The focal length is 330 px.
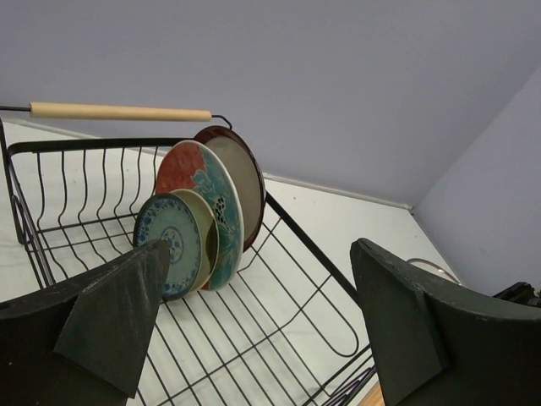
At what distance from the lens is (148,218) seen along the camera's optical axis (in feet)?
1.61

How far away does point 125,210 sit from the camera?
0.57 metres

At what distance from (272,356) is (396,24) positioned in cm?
68.3

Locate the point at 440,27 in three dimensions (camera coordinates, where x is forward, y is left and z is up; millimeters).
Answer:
(707, -363, 390)

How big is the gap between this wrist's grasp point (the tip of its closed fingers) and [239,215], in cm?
25.5

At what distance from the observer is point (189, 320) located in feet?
1.51

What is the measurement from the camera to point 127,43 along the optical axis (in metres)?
0.60

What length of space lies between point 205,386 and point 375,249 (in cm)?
36.7

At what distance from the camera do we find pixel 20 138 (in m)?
0.61

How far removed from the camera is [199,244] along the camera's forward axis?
1.420ft

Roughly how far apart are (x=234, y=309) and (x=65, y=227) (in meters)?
0.28

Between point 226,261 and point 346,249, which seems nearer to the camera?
point 226,261

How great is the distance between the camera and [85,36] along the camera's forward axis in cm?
57.9

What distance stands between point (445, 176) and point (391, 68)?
0.45 meters

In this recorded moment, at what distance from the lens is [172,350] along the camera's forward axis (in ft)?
1.38

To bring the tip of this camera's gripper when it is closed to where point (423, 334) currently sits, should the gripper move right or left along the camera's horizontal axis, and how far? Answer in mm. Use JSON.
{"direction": "right", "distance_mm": 43}

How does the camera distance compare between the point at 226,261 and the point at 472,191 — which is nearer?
the point at 226,261

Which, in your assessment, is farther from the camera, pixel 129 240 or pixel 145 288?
pixel 129 240

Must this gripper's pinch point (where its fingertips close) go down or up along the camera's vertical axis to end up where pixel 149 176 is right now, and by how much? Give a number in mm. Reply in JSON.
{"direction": "up", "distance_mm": 79}

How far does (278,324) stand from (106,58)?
1.864 ft

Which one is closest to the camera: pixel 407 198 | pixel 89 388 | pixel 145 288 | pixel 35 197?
pixel 89 388

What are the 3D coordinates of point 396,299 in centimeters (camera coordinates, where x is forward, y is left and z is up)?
(9.9, -3.7, -2.8)

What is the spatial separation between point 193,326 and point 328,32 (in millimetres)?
601

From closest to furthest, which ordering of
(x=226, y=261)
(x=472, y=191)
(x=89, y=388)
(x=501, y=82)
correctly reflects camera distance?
(x=89, y=388)
(x=226, y=261)
(x=501, y=82)
(x=472, y=191)

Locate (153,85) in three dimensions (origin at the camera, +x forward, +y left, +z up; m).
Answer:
(0.661, 0.241, 0.247)

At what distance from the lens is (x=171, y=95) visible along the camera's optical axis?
0.68m

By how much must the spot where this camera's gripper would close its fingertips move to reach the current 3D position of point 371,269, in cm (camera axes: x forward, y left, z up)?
(-2.7, -4.2, -0.7)
